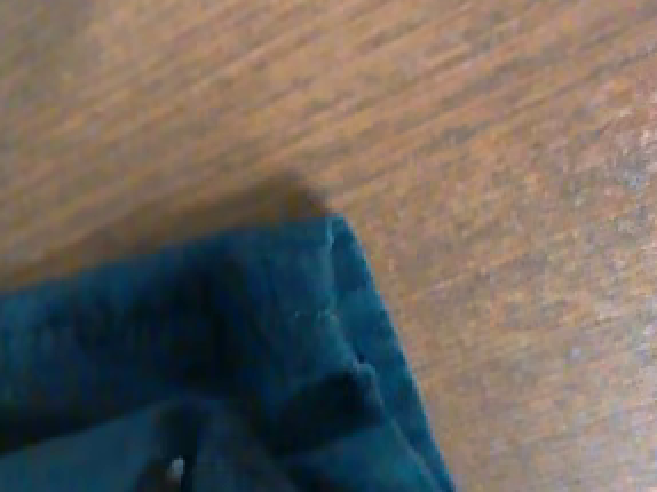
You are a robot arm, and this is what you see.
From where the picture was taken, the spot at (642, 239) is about 12.9 centimetres away.
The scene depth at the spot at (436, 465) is 13.3 centimetres.
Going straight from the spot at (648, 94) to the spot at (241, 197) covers 7.0 centimetres.
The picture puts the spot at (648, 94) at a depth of 12.9 centimetres.
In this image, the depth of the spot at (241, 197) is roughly 14.1 centimetres.
